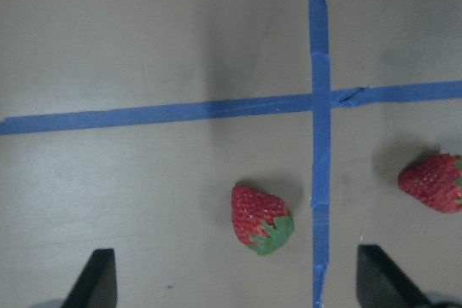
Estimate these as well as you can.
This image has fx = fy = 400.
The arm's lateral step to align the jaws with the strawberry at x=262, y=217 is 2 centimetres right.
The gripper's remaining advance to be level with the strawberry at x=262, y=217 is 4 centimetres.
